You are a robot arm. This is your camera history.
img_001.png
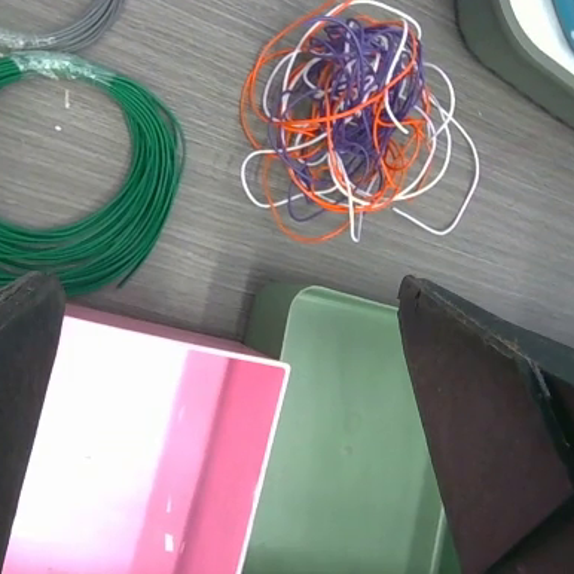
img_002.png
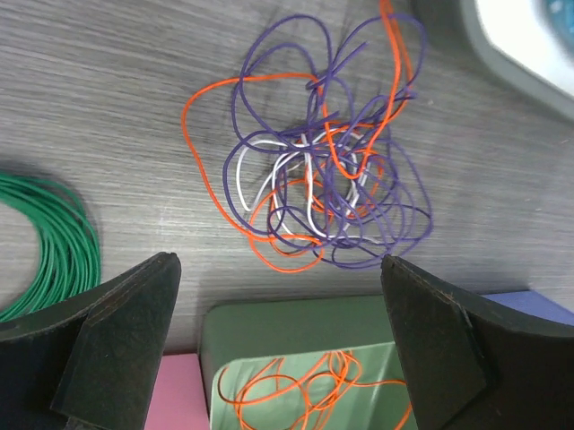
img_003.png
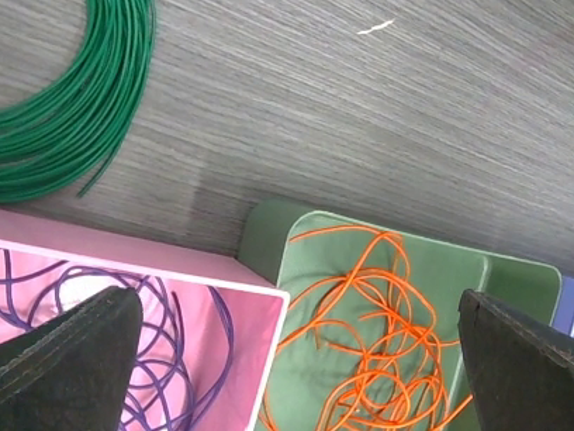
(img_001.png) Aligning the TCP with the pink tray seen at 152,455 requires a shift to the left.
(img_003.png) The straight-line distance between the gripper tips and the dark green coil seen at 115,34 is 16.3 centimetres.
